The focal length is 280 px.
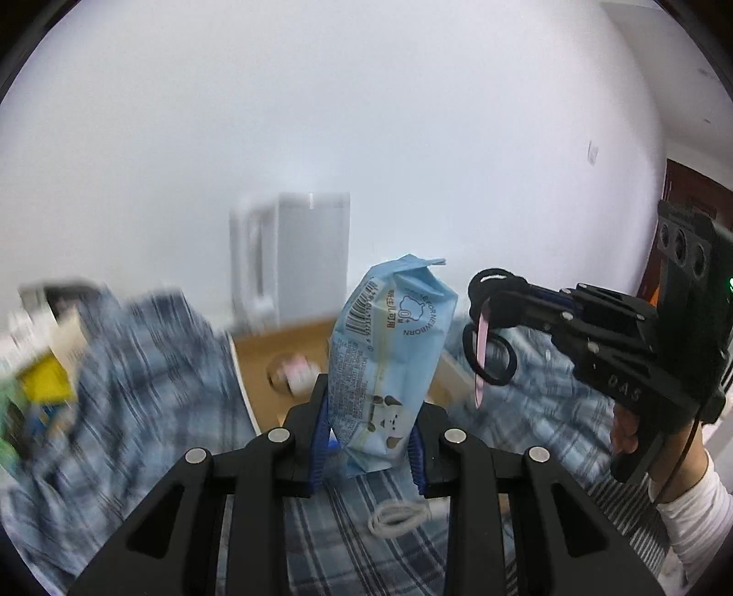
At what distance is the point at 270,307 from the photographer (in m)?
0.40

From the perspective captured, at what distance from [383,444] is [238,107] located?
484 mm

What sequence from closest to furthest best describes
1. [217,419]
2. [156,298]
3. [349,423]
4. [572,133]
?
[349,423]
[217,419]
[156,298]
[572,133]

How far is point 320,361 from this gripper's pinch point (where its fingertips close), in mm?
240

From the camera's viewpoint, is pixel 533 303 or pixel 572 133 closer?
pixel 533 303

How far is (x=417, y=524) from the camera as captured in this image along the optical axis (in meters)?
0.20

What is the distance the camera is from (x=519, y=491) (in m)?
0.06

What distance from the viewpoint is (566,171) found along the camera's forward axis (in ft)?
2.32

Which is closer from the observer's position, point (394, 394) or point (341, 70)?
point (394, 394)

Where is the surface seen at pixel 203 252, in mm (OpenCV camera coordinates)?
(-285, -100, 427)

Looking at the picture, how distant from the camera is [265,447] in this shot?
7.3 centimetres

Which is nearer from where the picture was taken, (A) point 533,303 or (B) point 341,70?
(A) point 533,303

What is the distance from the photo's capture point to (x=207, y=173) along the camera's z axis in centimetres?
36.5

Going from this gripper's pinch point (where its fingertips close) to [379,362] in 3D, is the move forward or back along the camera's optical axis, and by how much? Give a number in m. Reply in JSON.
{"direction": "back", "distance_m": 0.041}

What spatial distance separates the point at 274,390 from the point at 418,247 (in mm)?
441

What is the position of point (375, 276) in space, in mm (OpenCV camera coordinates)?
(3, -10, 88)

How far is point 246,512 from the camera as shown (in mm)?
50

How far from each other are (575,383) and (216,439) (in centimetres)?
47.8

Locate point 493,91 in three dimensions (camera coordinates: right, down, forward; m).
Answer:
(0.301, -0.517, 0.469)

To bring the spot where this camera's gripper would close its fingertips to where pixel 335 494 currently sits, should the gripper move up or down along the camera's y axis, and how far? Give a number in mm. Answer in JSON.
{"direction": "down", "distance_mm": 137}

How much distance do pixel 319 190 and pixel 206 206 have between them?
0.20 m

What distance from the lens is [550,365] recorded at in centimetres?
36.7

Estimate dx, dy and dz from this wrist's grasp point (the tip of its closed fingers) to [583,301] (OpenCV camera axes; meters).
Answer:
(0.161, -0.041, 0.033)

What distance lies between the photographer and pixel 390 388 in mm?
89

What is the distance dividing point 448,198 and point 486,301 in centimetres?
49.3

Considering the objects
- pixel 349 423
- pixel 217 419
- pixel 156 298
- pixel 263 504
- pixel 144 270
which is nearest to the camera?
pixel 263 504

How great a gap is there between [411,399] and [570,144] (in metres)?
1.07
